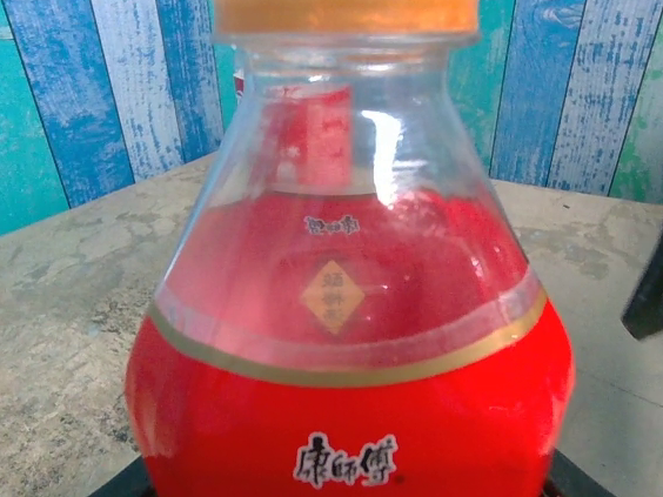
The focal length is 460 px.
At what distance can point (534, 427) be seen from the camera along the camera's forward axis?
0.199 ft

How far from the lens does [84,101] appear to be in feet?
1.77

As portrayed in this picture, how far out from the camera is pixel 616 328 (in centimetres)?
32.7

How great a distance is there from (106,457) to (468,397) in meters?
0.24

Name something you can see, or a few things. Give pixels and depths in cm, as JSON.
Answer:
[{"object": "red bottle", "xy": [346, 389], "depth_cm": 5.9}]

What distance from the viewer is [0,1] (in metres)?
0.45

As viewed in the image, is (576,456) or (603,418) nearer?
(576,456)

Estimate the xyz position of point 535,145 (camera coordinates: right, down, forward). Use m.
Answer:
(0.284, -0.144, 0.631)

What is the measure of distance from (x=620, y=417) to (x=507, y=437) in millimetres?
253

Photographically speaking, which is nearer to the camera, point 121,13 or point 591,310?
point 591,310

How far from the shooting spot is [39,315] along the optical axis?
348 mm

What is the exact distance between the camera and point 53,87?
1.662 ft

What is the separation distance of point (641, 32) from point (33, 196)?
0.71 meters

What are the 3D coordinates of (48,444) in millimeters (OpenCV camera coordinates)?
(-150, 104, 244)

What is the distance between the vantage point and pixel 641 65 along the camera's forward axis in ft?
1.76

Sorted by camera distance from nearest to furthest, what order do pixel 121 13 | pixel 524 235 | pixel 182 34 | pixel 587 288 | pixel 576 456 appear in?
pixel 576 456, pixel 587 288, pixel 524 235, pixel 121 13, pixel 182 34

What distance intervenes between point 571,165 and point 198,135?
543 mm

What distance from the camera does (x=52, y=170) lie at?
52.0cm
